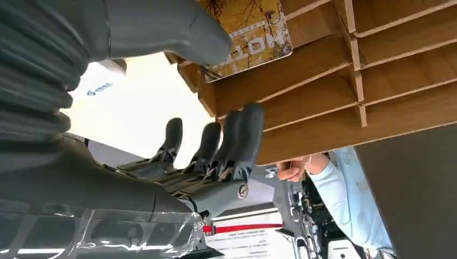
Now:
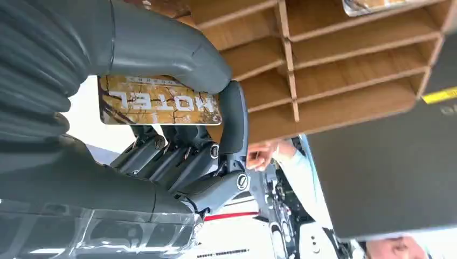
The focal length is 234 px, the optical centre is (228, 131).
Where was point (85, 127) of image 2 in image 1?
[119, 133]
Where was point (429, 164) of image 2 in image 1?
out of view
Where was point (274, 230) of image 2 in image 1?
[299, 245]
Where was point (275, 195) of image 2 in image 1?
[300, 207]
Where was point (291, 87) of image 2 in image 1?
[357, 89]
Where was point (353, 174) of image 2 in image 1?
[421, 190]
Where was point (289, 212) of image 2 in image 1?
[315, 227]
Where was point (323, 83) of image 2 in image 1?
[398, 83]
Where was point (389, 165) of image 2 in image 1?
out of view
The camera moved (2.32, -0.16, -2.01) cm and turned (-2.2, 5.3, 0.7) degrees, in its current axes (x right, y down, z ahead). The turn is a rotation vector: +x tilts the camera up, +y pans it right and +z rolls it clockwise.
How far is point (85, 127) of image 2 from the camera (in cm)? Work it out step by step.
Match in image 1: (119, 133)
Lens distortion: small
Corrected for the turn = (119, 133) rotated by (2.2, -5.3, -0.7) degrees = (91, 125)
Parallax in x = 91 − 85 = 6 px, too small to triangulate
Estimated depth ≈ 41.3 cm
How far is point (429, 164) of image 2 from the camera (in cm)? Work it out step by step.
Match in image 1: out of view, so can't triangulate
Estimated depth ≈ 23.0 cm
